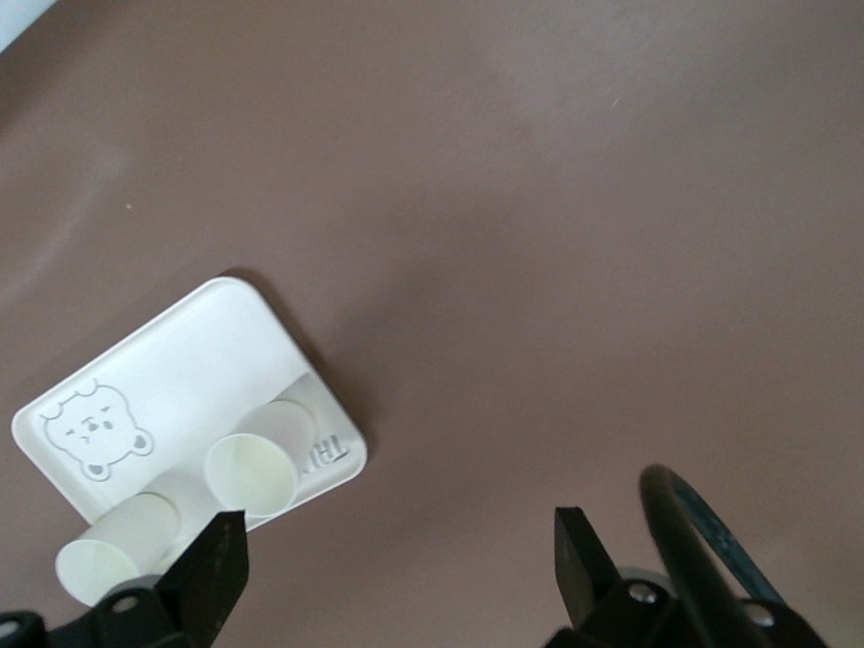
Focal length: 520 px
sideways alignment to the white cup located at x=124, y=546 - Left: 10.1 inches
gripper advance to level with the white cup located at x=124, y=546 - 10.6 inches
gripper line to the white cup located at x=124, y=546, vertical (wrist cam) - Down: 6.4 inches
